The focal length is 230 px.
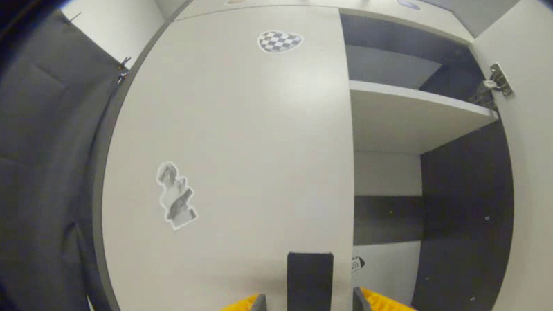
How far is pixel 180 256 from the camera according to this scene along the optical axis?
0.176m

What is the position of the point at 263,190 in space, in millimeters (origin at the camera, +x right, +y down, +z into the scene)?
(-12, 34, 190)

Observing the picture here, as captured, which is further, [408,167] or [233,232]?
[408,167]

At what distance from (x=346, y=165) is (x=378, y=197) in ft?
0.889

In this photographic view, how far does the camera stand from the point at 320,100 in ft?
0.699

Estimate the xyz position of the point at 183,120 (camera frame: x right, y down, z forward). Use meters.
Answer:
(-0.097, -0.044, 0.215)

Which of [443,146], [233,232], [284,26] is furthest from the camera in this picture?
[443,146]

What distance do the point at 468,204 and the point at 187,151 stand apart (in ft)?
1.392

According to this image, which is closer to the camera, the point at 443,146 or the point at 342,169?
the point at 342,169

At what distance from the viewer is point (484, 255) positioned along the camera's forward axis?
19.4 cm

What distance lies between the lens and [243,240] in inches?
7.00

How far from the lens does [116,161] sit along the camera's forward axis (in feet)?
0.680

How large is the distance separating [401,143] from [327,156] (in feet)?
0.853

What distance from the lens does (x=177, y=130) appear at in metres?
0.212

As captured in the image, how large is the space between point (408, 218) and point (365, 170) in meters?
0.154

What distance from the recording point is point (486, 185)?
0.744 feet

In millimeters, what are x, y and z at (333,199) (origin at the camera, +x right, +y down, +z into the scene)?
(50, 43, 184)

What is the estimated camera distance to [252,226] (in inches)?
7.13

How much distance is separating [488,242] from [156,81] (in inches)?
21.09

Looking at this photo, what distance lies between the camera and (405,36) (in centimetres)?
28.9

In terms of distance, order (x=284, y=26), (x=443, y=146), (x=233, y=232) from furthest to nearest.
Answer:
(x=443, y=146) → (x=284, y=26) → (x=233, y=232)

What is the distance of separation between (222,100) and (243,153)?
0.231 feet
